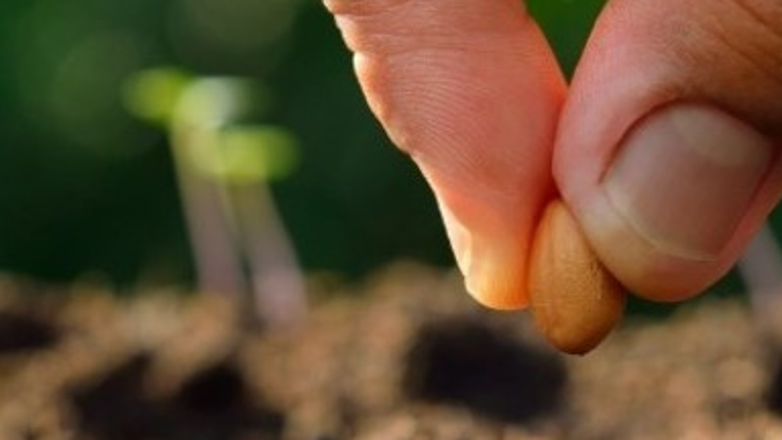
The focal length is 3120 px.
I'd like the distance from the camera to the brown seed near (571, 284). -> 24.5cm
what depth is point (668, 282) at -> 24.3cm
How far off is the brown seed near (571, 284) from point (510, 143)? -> 1.3cm
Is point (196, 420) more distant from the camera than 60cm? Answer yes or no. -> no
